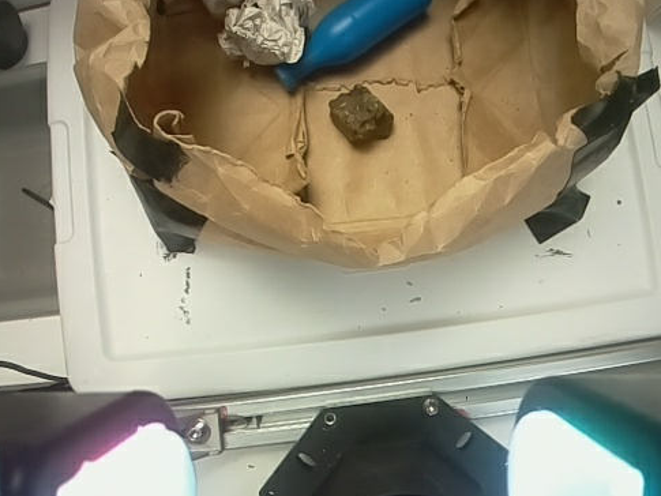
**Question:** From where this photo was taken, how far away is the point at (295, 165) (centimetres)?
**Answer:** 27.8 centimetres

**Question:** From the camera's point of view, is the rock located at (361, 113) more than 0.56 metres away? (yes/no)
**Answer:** No

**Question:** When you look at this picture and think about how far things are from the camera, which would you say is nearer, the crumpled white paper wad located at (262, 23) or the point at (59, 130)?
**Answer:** The crumpled white paper wad located at (262, 23)

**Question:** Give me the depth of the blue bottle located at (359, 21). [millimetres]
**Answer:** 277 millimetres

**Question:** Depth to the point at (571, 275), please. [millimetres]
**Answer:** 283 millimetres

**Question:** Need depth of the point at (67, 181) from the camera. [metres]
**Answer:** 0.299 metres

